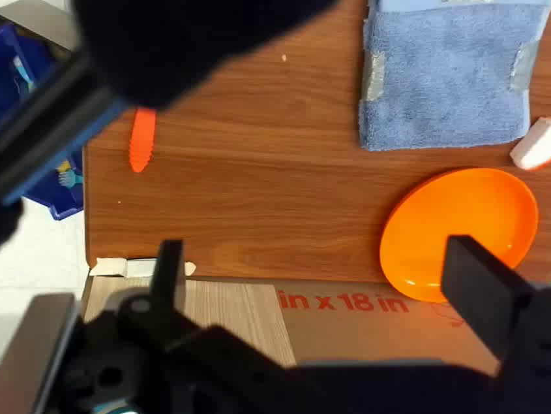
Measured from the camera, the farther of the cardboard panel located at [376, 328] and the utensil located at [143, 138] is the cardboard panel.
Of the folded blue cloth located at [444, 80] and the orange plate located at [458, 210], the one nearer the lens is the folded blue cloth.
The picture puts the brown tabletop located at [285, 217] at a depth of 56 cm.
